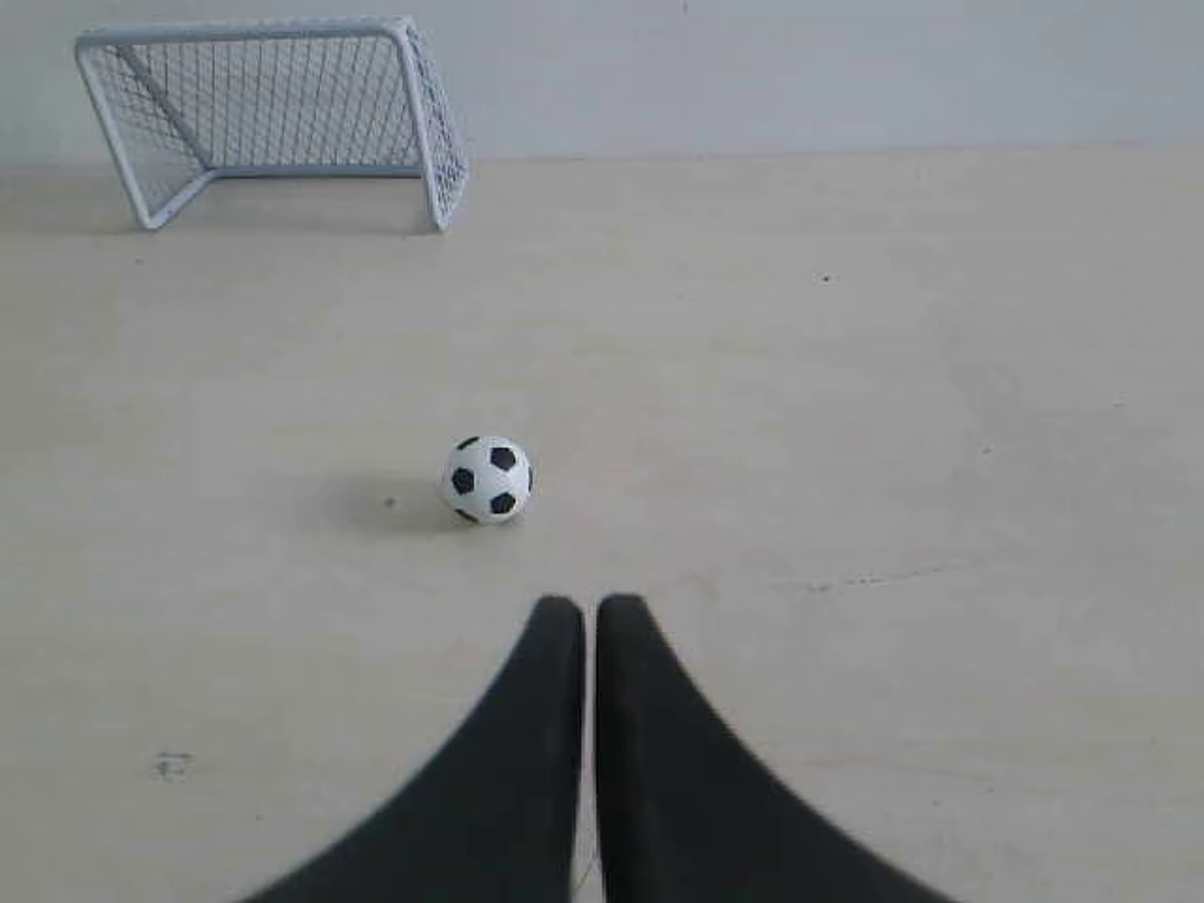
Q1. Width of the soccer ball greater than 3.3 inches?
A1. No

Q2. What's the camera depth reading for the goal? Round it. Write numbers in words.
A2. Twenty-six inches

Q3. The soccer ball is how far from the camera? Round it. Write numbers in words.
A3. Fourteen inches

